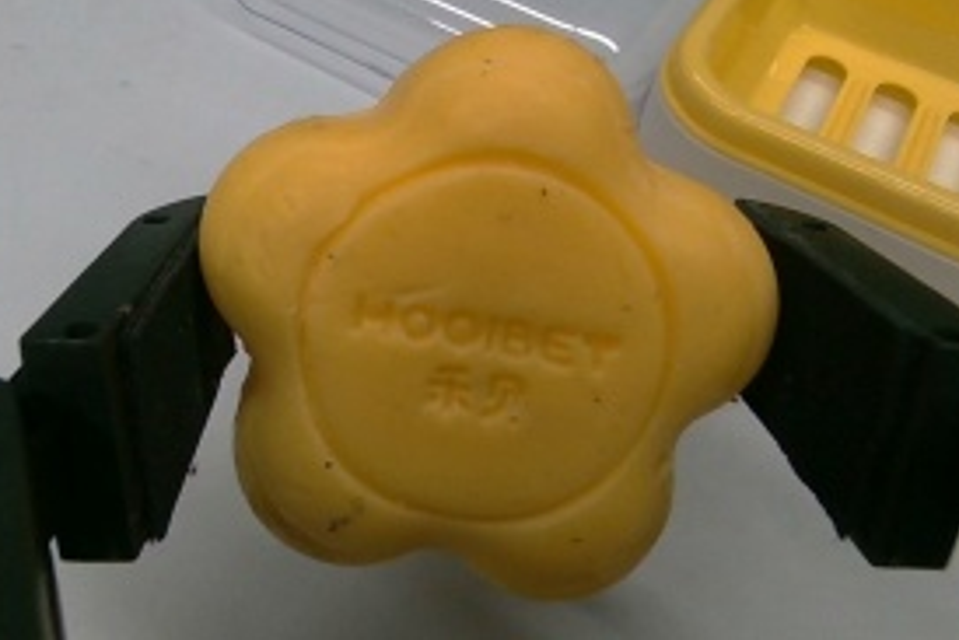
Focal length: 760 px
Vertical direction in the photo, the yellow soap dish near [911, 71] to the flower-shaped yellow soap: down.
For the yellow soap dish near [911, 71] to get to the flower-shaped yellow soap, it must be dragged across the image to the left.
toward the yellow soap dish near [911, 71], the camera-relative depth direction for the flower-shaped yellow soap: farther
